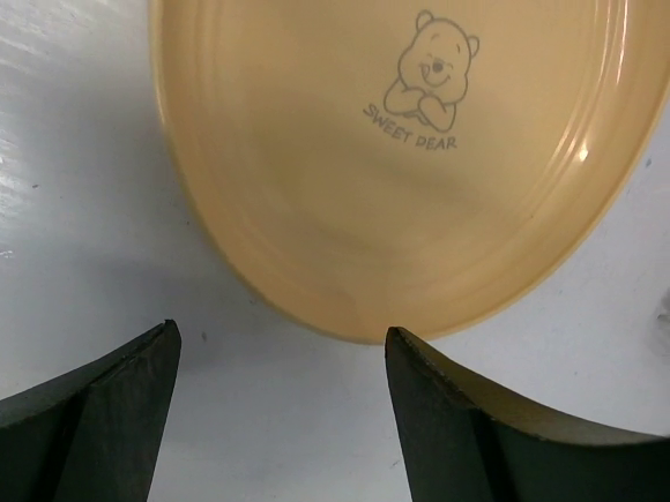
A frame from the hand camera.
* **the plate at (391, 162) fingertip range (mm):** 82
